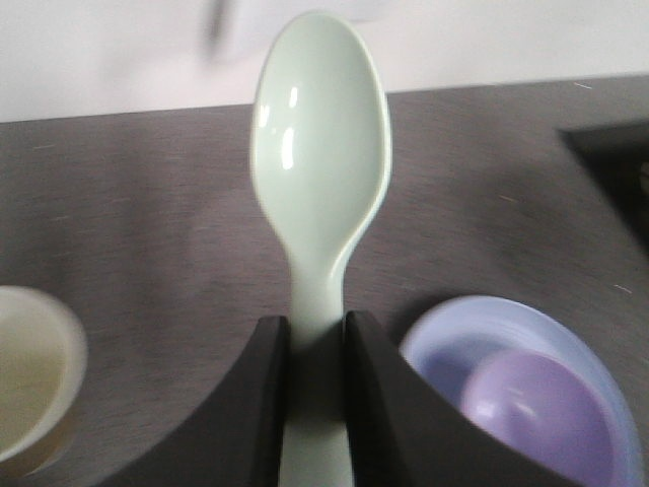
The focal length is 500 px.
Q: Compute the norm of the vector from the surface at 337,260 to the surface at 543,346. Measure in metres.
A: 0.433
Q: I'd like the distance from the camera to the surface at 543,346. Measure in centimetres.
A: 48.1
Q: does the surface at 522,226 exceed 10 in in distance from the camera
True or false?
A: True
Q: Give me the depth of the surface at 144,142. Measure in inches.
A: 19.8
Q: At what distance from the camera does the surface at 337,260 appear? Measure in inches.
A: 4.7
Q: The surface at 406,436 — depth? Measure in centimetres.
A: 7.0
